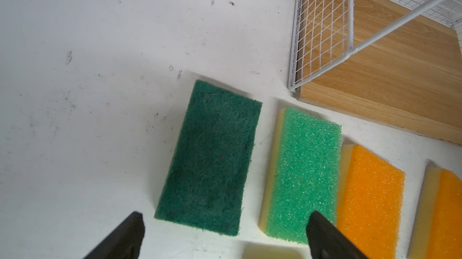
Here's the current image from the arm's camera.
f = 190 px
Q: If the orange sponge at <433, 239> and the dark green sponge at <200, 201> got mixed up and traded places, where would the dark green sponge at <200, 201> sit relative to the orange sponge at <433, 239> afterward, right or left? Answer in JSON.
A: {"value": "right"}
Q: If we want the dark green sponge at <200, 201> and the orange sponge at <433, 239> less likely to touch, which way should the dark green sponge at <200, 201> be nudged sideways in the picture, right or left? Answer in JSON.
A: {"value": "left"}
Q: Suppose a camera move to centre the light green sponge at <303, 176> is too small. Which side of centre will the light green sponge at <303, 176> still be on, left or right? Answer in JSON.
A: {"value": "right"}
